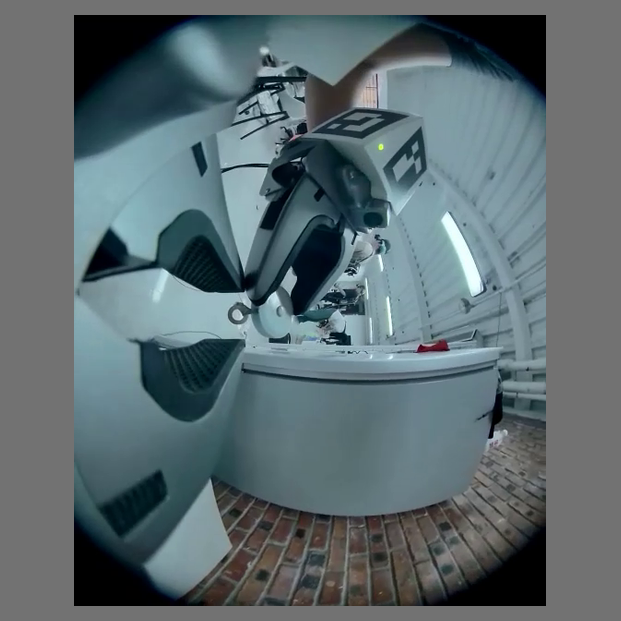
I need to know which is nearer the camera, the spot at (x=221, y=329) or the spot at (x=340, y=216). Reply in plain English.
The nearer one is the spot at (x=340, y=216).
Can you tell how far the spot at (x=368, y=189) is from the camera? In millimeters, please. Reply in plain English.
About 87 mm from the camera.
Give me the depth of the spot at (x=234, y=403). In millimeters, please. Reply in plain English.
Approximately 350 mm.
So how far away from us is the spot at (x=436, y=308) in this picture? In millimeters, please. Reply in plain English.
Somewhere near 2133 mm.
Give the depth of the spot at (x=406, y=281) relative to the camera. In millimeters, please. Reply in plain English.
That's 3070 mm.
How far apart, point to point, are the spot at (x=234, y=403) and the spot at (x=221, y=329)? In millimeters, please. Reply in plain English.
Somewhere around 947 mm.
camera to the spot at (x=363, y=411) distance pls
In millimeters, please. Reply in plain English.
The depth is 283 mm.
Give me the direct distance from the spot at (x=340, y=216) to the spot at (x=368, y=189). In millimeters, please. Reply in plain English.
Roughly 34 mm.
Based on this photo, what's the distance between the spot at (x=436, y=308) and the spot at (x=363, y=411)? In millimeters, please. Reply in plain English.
Close to 2956 mm.
